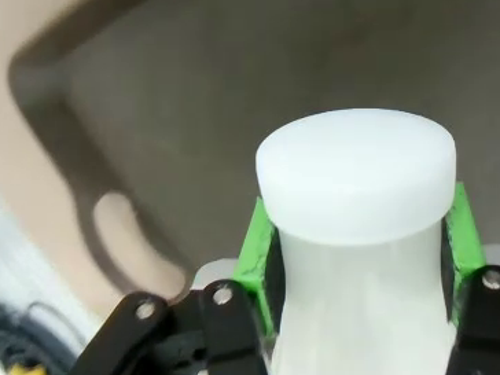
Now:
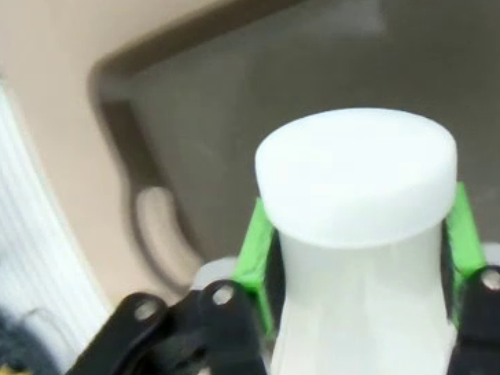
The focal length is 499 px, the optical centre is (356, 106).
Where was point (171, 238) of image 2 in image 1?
[145, 244]
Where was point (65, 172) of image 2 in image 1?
[15, 180]
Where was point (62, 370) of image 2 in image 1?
[74, 358]
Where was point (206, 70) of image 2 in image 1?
[146, 42]
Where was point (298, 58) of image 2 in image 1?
[264, 11]
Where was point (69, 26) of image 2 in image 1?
out of view
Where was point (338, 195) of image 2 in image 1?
moved
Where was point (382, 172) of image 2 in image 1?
moved
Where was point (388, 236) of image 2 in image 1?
moved
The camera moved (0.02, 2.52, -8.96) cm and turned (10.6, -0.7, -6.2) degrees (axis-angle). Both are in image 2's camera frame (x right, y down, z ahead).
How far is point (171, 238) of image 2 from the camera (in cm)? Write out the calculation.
Match in image 1: (145, 244)
Lens distortion: too large to triangulate
Estimated depth: about 37.7 cm
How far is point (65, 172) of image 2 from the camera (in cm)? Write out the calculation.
Match in image 1: (15, 180)
Lens distortion: too large to triangulate
Estimated depth: about 38.7 cm
